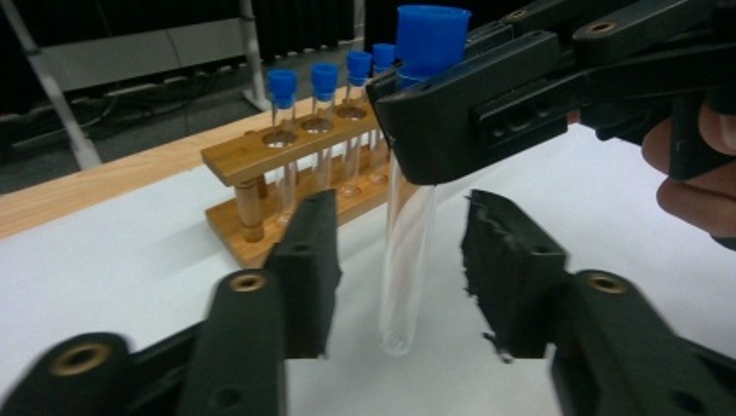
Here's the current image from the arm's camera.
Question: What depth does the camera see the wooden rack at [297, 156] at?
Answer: 24.0 centimeters

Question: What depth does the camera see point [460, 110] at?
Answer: 8.7 centimeters

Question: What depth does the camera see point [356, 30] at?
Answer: 264.4 centimeters

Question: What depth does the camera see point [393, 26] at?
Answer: 132.0 centimeters

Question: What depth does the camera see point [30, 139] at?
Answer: 153.8 centimeters

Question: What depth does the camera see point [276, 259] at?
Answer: 7.7 centimeters

